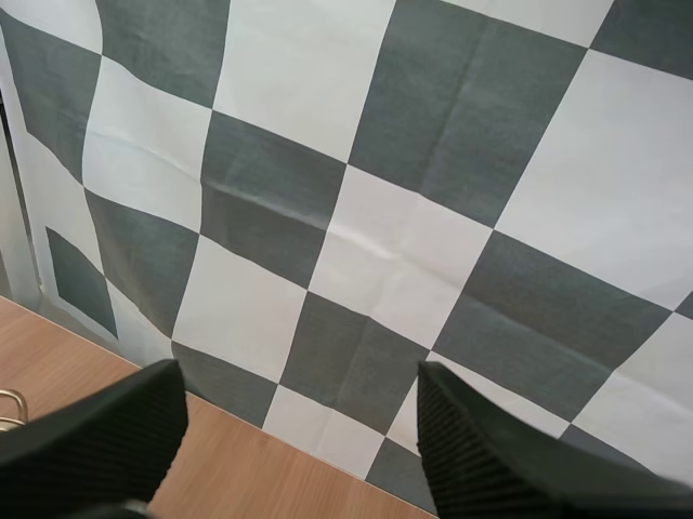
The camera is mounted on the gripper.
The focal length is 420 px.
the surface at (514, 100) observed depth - 34.1 cm
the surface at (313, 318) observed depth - 50.6 cm
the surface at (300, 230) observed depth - 46.7 cm
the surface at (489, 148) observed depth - 36.2 cm
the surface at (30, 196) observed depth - 64.7 cm
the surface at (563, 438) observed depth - 43.3 cm
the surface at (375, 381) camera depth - 51.0 cm
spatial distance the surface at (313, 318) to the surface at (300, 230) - 11.0 cm
